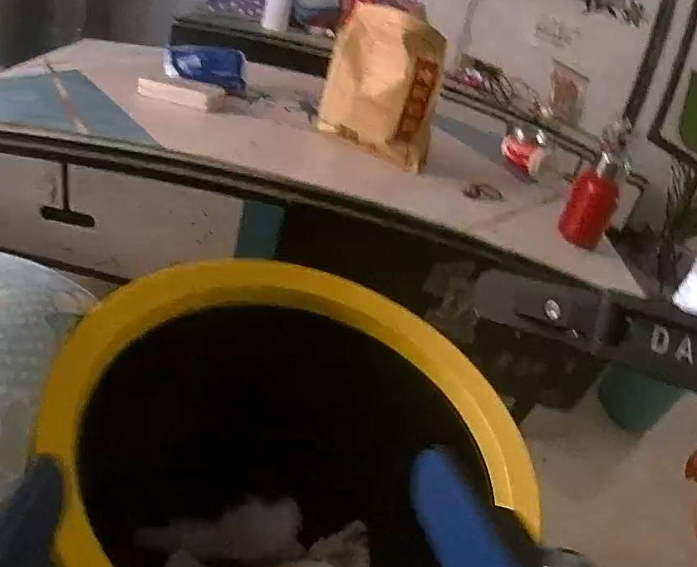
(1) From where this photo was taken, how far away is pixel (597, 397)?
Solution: 1266 millimetres
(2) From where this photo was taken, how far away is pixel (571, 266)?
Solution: 750 millimetres
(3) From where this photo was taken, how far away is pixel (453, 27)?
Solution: 1953 millimetres
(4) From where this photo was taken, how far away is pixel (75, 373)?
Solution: 207 millimetres
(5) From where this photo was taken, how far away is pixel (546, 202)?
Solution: 954 millimetres
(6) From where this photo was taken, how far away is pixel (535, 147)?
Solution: 1065 millimetres
